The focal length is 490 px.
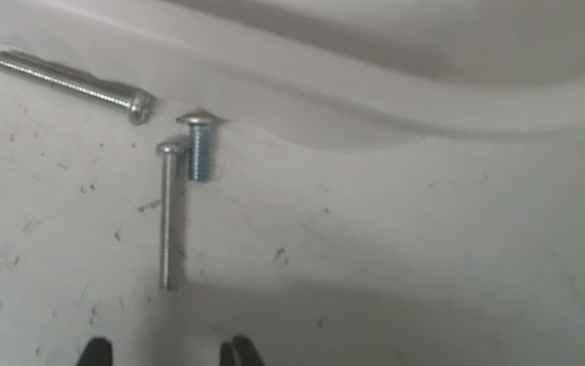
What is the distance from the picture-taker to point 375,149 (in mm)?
139

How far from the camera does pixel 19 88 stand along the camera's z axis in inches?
4.65

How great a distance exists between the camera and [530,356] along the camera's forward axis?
143 millimetres

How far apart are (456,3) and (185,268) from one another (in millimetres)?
104

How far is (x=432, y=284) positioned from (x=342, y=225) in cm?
2.4

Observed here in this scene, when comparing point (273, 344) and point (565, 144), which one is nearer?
point (273, 344)

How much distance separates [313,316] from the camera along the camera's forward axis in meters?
0.130

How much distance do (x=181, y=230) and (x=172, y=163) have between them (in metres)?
0.016

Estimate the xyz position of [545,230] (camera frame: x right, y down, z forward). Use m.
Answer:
(0.060, 0.009, 0.150)

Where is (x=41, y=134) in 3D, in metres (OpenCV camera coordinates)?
(-0.066, -0.011, 0.118)

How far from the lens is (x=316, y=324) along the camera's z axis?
12.9 cm

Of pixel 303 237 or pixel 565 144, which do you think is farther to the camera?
pixel 565 144

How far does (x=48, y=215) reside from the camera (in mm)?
116

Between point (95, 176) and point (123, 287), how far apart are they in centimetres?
2.6

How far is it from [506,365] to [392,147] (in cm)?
5.2

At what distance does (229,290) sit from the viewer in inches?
4.92

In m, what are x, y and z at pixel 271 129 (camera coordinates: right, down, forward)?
(-0.006, -0.013, 0.130)

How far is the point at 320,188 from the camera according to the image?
0.135m

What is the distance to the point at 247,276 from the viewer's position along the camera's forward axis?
127 mm
